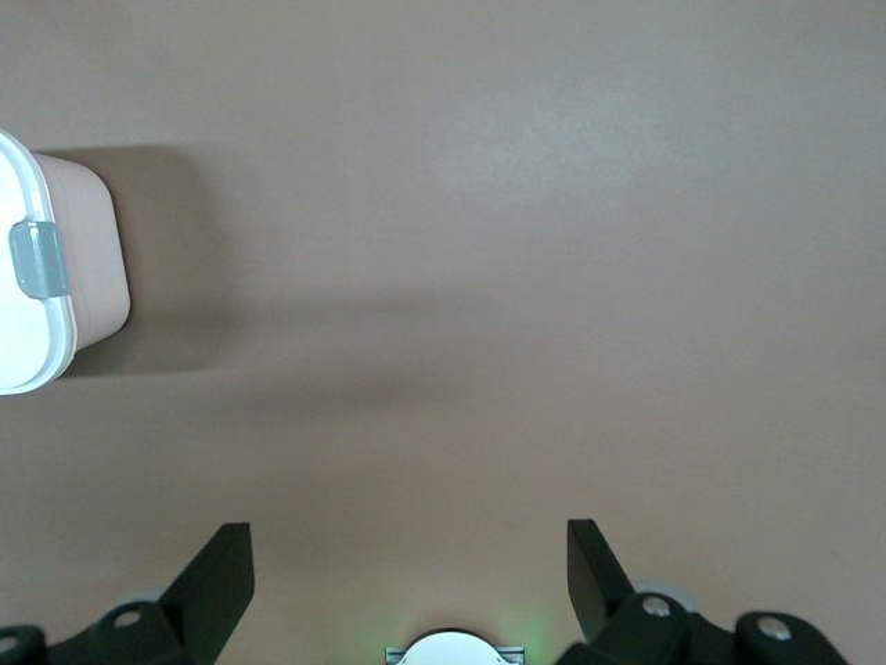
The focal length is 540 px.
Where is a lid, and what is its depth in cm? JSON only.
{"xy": [38, 331], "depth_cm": 47.0}
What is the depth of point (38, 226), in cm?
45.3
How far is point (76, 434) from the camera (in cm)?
66.0
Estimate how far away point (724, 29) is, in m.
0.533
